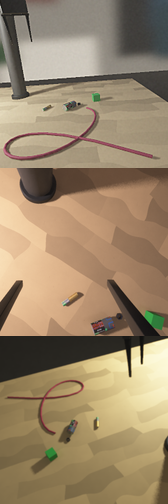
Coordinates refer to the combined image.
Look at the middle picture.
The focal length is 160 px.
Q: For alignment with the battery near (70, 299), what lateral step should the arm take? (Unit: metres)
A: The left/right displacement of the battery near (70, 299) relative to the tool tip is 0.014m to the right.
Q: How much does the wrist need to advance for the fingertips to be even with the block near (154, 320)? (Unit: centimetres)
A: Along the tool axis, the block near (154, 320) sits beyond the tool tip by 20.6cm.
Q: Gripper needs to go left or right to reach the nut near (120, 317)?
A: Measured against the claw, the nut near (120, 317) lies right.
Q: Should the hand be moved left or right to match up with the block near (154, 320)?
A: With the gripper as reference, the block near (154, 320) sits to the right.
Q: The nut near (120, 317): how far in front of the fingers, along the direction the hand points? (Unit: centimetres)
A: The approach depth from the fingertips to the nut near (120, 317) is about 22.3cm.
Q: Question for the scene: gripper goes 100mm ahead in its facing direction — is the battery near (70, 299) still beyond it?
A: Yes.
